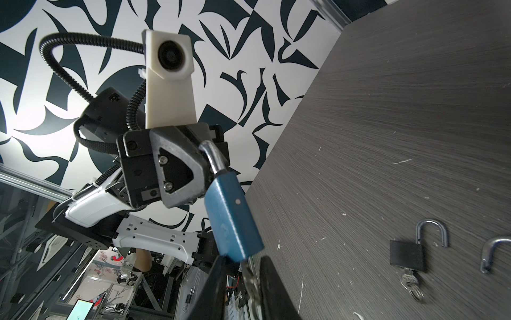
Prompt: Suppose a robot labels objects in order along a horizontal pass, and the small black padlock located at [407, 252] gets a later label than the blue padlock located at [237, 235]. Did it start at the left or right?
A: left
B: right
Response: A

Prompt: If the blue padlock located at [237, 235] got shoved toward the small black padlock located at [407, 252], would it move to the right from the camera's view?
A: yes
B: no
Response: A

Prompt: Suppose scene points in front of the lens get negative z values. Which object's z is the maximum of the two, the small black padlock located at [407, 252] or the blue padlock located at [237, 235]?
A: the small black padlock
B: the blue padlock
Response: B

Prompt: For a time-of-flight sensor at the lens, would the small black padlock located at [407, 252] or the blue padlock located at [237, 235] return its echo earlier? Choose the small black padlock located at [407, 252] or the blue padlock located at [237, 235].
A: the blue padlock
B: the small black padlock
Response: A

